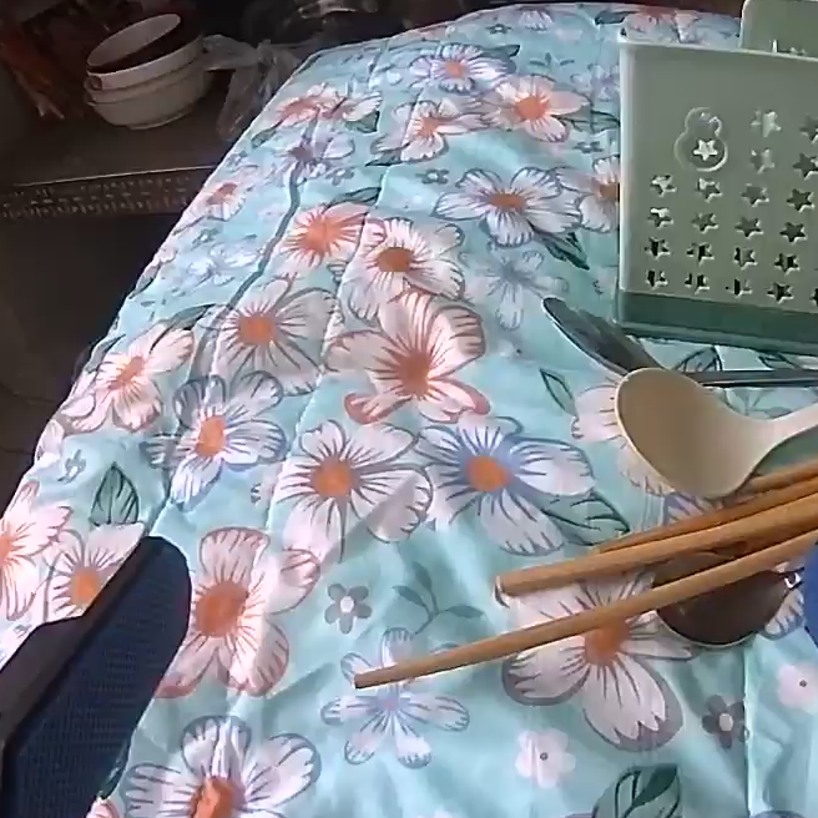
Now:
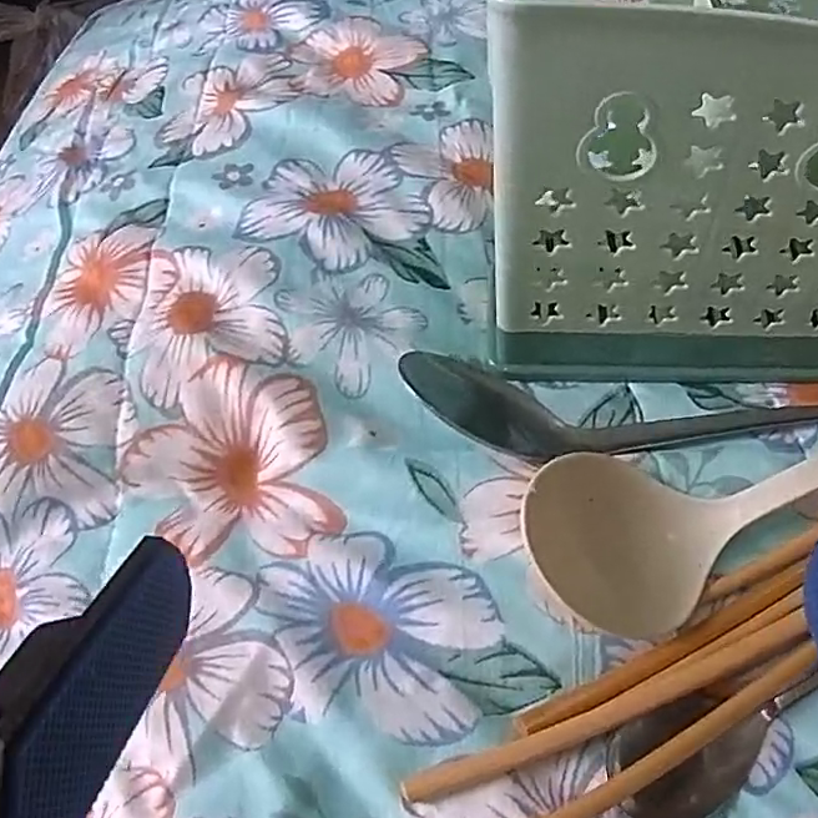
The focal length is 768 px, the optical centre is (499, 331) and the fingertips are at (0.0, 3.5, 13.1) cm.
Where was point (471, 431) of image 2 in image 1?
[593, 354]
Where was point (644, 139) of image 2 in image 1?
[718, 141]
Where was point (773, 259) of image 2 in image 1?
out of view
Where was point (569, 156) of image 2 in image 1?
[668, 153]
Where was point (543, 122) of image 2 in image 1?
[649, 129]
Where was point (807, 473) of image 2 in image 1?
out of view
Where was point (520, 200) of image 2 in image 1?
[635, 188]
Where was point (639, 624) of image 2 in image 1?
[695, 487]
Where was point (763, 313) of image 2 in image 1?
[816, 292]
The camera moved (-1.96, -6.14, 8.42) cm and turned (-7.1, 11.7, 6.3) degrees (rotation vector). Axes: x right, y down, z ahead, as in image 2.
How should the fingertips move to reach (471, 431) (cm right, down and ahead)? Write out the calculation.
Match in image 1: (593, 354)
Lens distortion: small
With the camera's turn undone = (593, 354) rotated by (7.1, -11.7, -6.3) degrees = (432, 257)
Parallax in y = 257 - 431 = -174 px
Pixels from centre = 257 - 331 = -74 px
Depth = (focal length · move down - pixels from centre · move ahead) / parallax = (768 · (-6.14) - (-74) · 8.42) / (-174) = (-4715.52 - (-623.08)) / (-174) = -4092.44 / (-174) = 23.5 cm
Right of the camera = (x - centre x) · depth / focal length = (471 - 499) · 23.5 / 768 = -0.9 cm
Down from the camera = (y - centre y) · depth / focal length = (431 - 331) · 23.5 / 768 = 3.1 cm
Offset = (right, down, depth) - fingertips = (-0.9, 3.1, 23.5) - (0.0, 3.5, 13.1) = (-0.9, -0.4, 10.4) cm
Between the fingers? no
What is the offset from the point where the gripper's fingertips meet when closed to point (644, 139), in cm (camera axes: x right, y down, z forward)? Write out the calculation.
Match in image 1: (718, 141)
Lens distortion: too large to triangulate
Depth by eye ≈ 18.3 cm
Right of the camera ≈ 3.6 cm
Down from the camera ≈ -4.8 cm
Offset = (right, down, depth) - fingertips = (3.6, -4.8, 18.3) - (0.0, 3.5, 13.1) = (3.6, -8.3, 5.2) cm
Between the fingers? no
